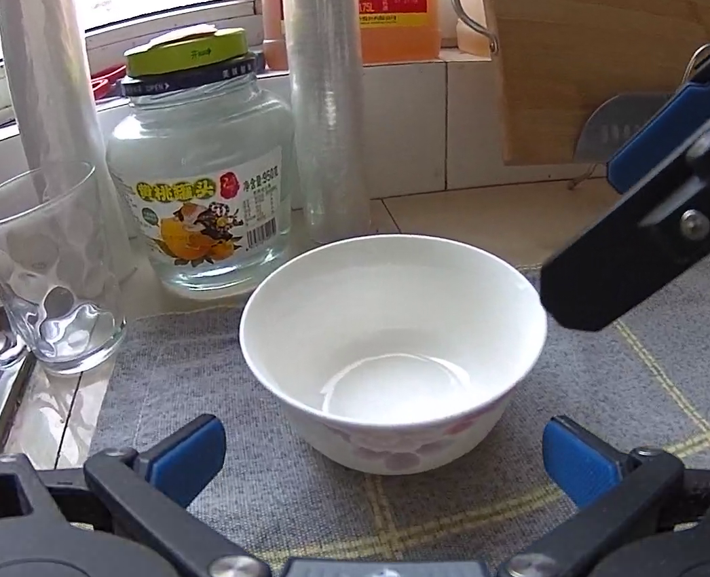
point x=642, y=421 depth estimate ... 18.8 cm.
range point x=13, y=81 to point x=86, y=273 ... 13.3 cm.
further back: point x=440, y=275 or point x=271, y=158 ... Point x=271, y=158.
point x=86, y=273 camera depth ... 23.1 cm.
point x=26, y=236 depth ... 19.5 cm.
